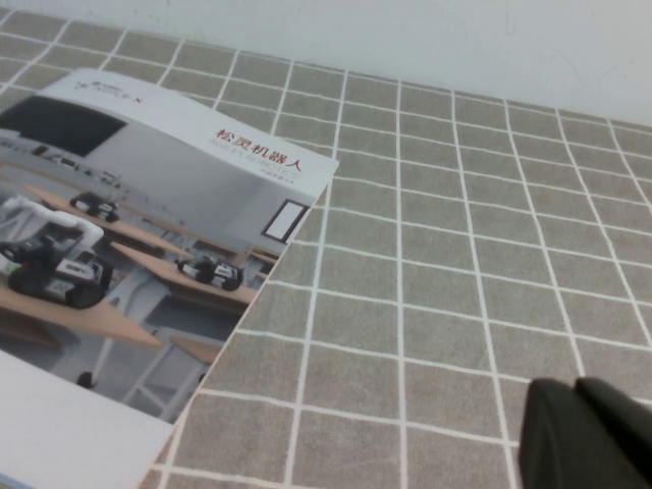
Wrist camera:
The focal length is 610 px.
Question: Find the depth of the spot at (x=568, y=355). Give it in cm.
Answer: 33.3

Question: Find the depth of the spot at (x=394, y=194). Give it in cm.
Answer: 42.8

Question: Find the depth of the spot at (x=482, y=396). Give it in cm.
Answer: 30.0

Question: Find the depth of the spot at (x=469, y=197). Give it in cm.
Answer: 44.1

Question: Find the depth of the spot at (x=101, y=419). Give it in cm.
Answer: 25.3

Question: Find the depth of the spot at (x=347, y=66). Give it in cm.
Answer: 56.7

